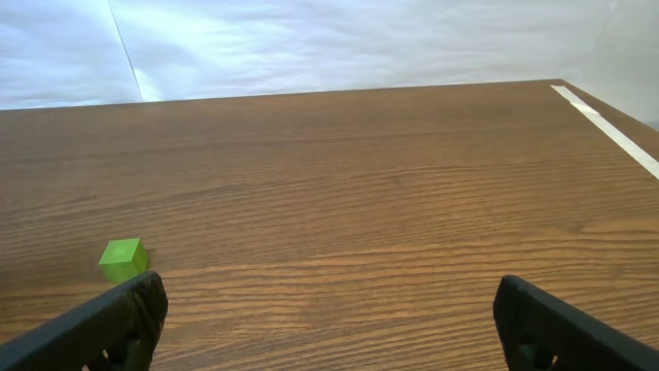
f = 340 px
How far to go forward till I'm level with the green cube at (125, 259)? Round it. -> About 15 centimeters along the axis.
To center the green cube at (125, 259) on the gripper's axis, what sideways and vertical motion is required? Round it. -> To center the green cube at (125, 259) on the tool axis, the gripper moves 18 centimeters to the left and 11 centimeters down.
